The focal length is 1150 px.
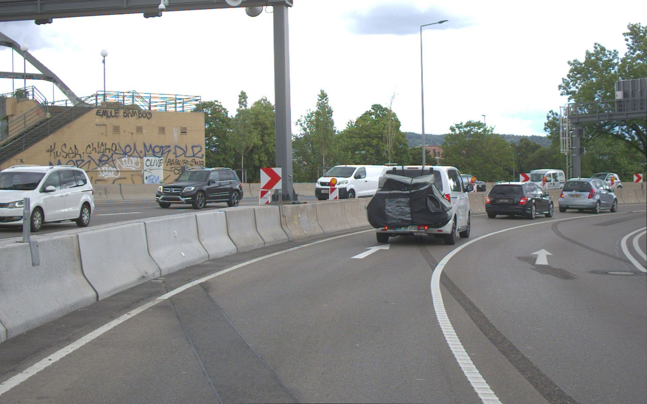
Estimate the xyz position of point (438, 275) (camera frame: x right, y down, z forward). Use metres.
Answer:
(1.93, 1.27, 18.91)

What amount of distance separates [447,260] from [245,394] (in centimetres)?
1449

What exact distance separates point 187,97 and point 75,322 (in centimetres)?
4895

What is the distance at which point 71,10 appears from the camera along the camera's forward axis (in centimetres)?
3115

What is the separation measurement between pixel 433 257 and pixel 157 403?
51.2 feet

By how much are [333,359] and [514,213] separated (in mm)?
34155

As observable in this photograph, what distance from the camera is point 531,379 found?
30.0 feet

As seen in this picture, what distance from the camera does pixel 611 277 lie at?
19458 millimetres

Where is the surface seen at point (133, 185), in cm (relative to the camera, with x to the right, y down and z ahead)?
(-866, -57, 5312)

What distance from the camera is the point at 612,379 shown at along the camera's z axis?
362 inches

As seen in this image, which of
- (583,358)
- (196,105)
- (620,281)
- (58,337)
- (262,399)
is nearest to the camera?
(262,399)

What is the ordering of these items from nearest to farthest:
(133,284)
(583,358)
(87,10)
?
1. (583,358)
2. (133,284)
3. (87,10)

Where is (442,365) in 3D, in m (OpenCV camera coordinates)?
(1.03, 1.41, 9.81)

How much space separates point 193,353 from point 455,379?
2.55 meters

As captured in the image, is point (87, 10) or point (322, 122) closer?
point (87, 10)

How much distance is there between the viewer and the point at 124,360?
390 inches

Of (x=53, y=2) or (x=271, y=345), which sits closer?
(x=271, y=345)

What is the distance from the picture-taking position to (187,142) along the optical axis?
6045 centimetres

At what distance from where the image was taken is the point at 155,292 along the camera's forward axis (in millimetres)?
15624

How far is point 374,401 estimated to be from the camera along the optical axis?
8179 millimetres

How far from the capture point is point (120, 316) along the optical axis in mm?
12878

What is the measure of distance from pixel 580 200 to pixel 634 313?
3743cm
